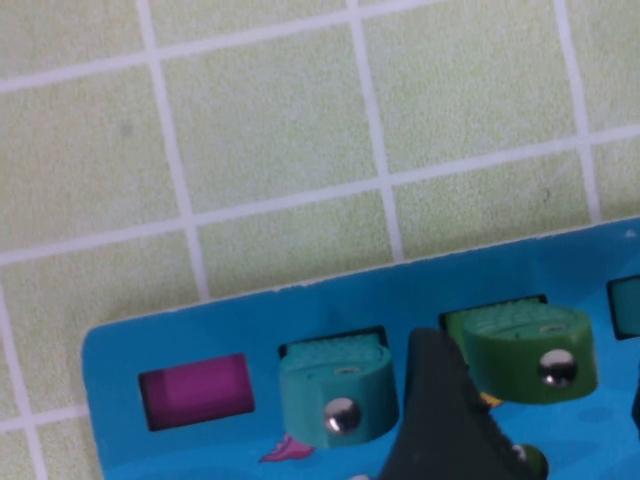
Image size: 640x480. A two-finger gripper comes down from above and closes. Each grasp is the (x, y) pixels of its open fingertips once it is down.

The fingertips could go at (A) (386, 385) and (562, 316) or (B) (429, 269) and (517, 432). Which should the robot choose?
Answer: B

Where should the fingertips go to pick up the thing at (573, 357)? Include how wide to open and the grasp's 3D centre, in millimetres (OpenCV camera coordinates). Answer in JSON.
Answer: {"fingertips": [[489, 257], [523, 414]], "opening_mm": 35, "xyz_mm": [40, 19, 132]}

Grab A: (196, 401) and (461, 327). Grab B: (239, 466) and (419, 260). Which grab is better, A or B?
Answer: B

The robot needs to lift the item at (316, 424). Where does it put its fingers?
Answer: [[322, 293], [348, 451]]

